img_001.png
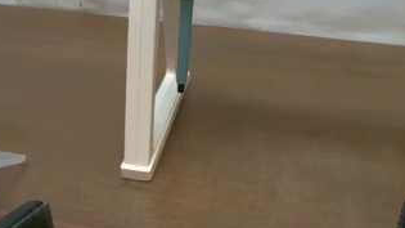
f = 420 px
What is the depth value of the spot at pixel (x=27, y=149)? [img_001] About 38.1 centimeters from the camera.
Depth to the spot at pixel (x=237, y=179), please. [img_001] The spot at pixel (x=237, y=179) sits about 35.5 centimeters away.
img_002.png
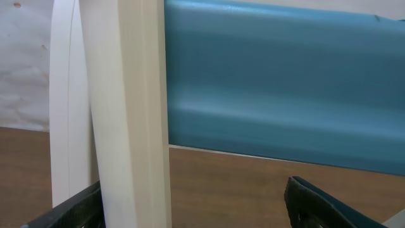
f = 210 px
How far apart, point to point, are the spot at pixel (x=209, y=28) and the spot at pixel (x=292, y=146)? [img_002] About 7.4 centimeters apart.
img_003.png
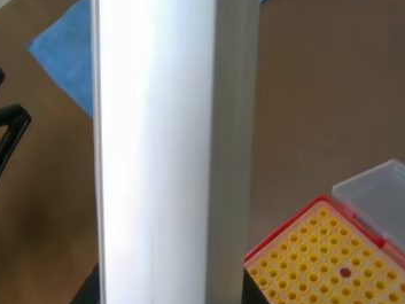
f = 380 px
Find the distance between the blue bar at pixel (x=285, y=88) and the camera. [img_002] 10.3 centimeters or so.
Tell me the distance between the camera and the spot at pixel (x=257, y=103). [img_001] Its depth is about 44.9 centimeters.
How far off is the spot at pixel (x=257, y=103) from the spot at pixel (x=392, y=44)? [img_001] I'd say 27.1 centimeters.
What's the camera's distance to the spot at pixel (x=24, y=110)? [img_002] Its depth is about 42.5 centimeters.
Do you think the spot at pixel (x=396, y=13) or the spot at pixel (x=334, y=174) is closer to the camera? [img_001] The spot at pixel (x=334, y=174) is in front.
